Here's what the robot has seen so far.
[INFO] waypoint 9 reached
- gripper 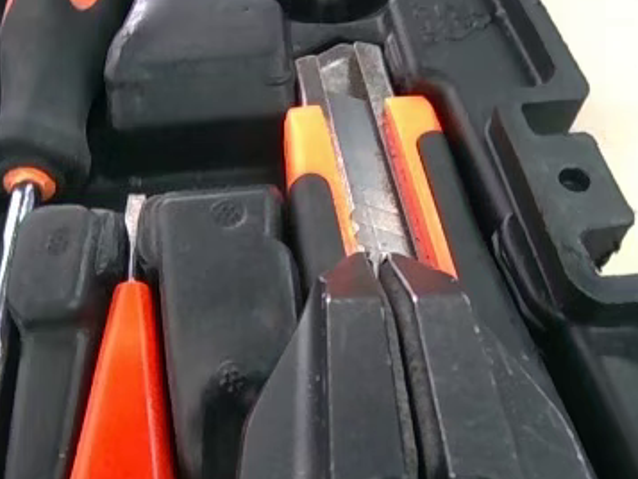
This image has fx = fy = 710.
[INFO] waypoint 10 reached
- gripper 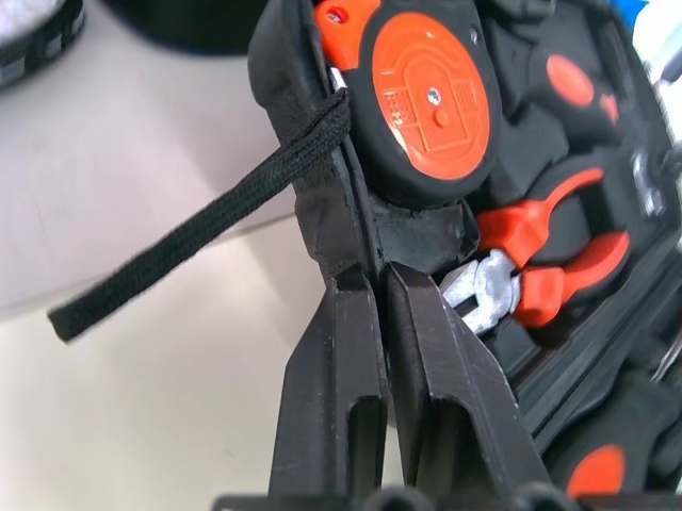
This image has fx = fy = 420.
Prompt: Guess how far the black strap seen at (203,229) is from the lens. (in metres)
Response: 0.077m.

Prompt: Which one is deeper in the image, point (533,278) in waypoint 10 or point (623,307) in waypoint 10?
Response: Point (623,307) in waypoint 10.

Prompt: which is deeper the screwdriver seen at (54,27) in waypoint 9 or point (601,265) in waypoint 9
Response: The screwdriver seen at (54,27) in waypoint 9.

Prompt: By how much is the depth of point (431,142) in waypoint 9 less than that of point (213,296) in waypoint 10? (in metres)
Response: 0.030m.

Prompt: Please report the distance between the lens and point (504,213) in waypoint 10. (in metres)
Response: 0.136m.

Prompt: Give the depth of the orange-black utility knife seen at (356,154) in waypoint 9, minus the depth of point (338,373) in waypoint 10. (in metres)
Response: 0.063m.

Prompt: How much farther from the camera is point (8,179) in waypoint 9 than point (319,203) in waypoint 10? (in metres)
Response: 0.021m.

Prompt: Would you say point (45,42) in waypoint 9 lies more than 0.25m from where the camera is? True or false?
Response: False.

